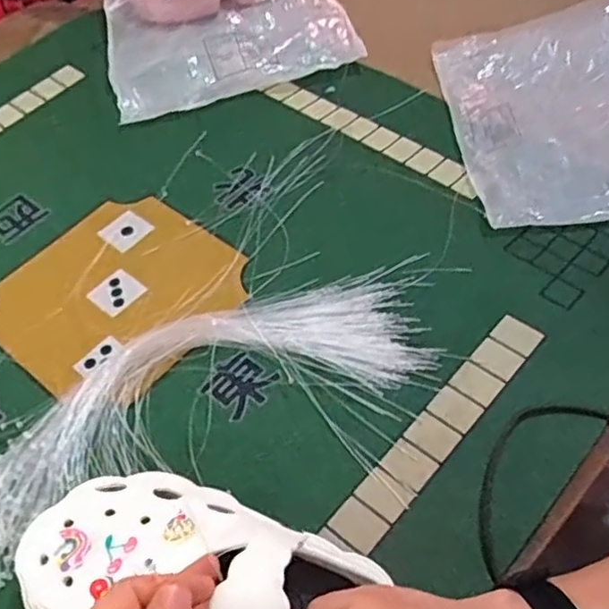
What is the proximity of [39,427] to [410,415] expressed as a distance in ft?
1.00

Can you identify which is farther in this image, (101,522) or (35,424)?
(35,424)

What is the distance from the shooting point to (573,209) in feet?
2.10

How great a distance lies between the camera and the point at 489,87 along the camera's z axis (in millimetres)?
772

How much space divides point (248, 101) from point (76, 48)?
25.1 centimetres

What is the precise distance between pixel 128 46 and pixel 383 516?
64.9cm

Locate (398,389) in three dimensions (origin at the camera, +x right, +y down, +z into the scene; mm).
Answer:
(79, 71, 537)

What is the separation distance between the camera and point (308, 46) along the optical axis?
2.717ft

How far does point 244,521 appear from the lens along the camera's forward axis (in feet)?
1.38

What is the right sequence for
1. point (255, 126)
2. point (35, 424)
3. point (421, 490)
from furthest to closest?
point (255, 126) > point (35, 424) > point (421, 490)

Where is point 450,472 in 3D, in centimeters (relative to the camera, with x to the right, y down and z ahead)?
(11.3, 13.0, 48.7)

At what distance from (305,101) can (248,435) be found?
45.0 cm

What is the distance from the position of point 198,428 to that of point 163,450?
0.03m

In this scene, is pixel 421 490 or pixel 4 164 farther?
pixel 4 164

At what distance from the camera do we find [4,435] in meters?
0.56

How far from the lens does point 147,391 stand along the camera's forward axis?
563 millimetres

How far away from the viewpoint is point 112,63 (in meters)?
0.83

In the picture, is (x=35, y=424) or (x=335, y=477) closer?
(x=335, y=477)

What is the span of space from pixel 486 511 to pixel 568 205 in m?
0.34

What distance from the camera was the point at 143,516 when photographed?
43.1 cm

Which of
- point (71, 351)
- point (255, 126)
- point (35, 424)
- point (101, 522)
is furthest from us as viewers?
point (255, 126)

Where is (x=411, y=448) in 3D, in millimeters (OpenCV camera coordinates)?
(86, 115, 506)

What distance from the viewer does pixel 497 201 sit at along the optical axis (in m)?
0.67
